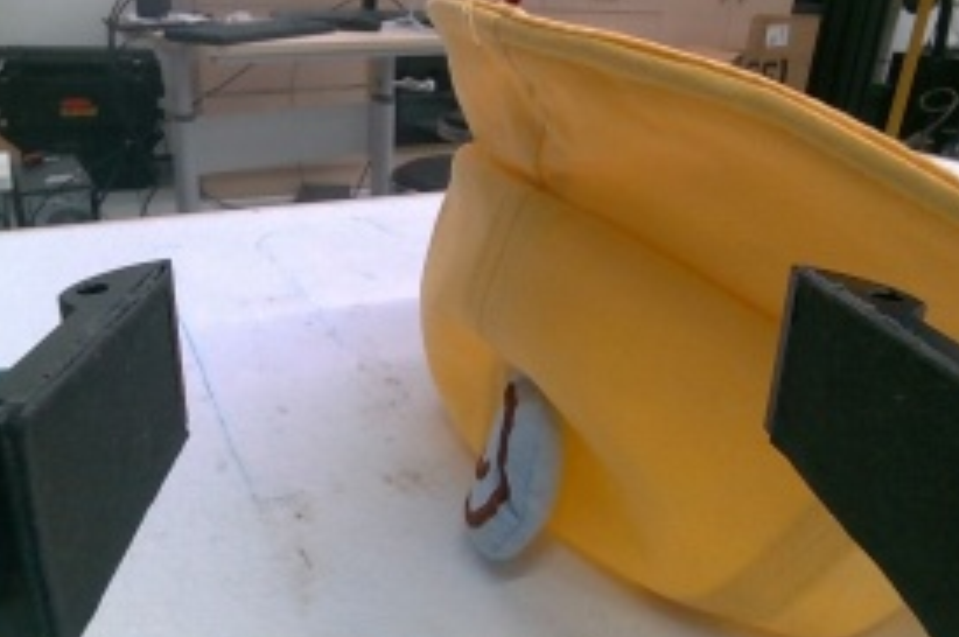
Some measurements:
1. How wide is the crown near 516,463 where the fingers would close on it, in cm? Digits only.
1.9
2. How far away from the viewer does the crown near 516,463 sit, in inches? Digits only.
6.6
